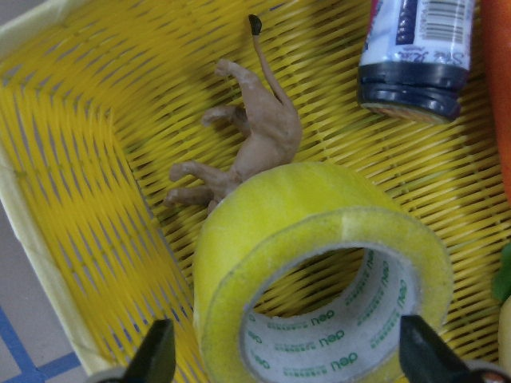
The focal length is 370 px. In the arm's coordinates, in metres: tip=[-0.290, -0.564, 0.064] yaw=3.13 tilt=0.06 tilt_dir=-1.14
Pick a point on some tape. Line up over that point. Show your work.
Tape: pixel (297, 211)
Going straight down, the gripper lands at: (280, 282)
Gap right in the picture ~ 0.005 m
Gap up in the picture ~ 0.051 m
Picture right, in the arm's axes = (cos(yaw), sin(yaw)) = (cos(3.13), sin(3.13)) = (-1.000, 0.012)
Picture up, in the arm's axes = (-sin(yaw), cos(yaw)) = (-0.012, -1.000)
Move = gap right * picture right + gap up * picture up = 0.005 * (-1.000, 0.012) + 0.051 * (-0.012, -1.000) = (-0.006, -0.051) m
Target = tip + move = (-0.290, -0.564) + (-0.006, -0.051) = (-0.296, -0.615) m
Distance to move = sqrt((-0.006)**2 + (-0.051)**2) = 0.051 m
Already lined up (within 0.02 m)? 0.051 >= 0.02, so no
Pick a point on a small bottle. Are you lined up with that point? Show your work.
Small bottle: pixel (413, 67)
Going straight down, the gripper lands at: (280, 282)
Gap right in the picture ~ 0.059 m
Gap up in the picture ~ 0.110 m
Picture right, in the arm's axes = (cos(yaw), sin(yaw)) = (cos(3.13), sin(3.13)) = (-1.000, 0.012)
Picture up, in the arm's axes = (-sin(yaw), cos(yaw)) = (-0.012, -1.000)
Move = gap right * picture right + gap up * picture up = 0.059 * (-1.000, 0.012) + 0.110 * (-0.012, -1.000) = (-0.060, -0.109) m
Target = tip + move = (-0.290, -0.564) + (-0.060, -0.109) = (-0.350, -0.673) m
Distance to move = sqrt((-0.060)**2 + (-0.109)**2) = 0.124 m
Lined up (within 0.02 m)? 0.124 >= 0.02, so no
